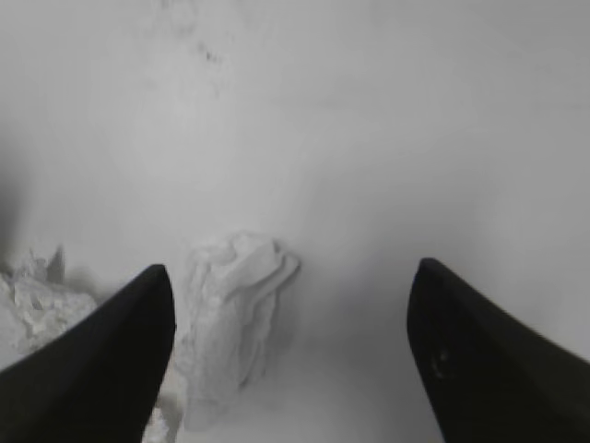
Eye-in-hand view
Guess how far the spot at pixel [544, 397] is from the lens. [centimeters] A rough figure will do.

Around 7 cm.

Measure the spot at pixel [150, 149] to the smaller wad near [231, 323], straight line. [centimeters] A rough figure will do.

Around 8 cm.

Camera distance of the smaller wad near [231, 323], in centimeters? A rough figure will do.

Around 18 cm.

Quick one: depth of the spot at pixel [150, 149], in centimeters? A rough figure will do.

Around 19 cm.

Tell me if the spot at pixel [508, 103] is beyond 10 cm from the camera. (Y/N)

Y.

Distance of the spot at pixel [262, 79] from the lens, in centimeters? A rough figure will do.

Around 19 cm.

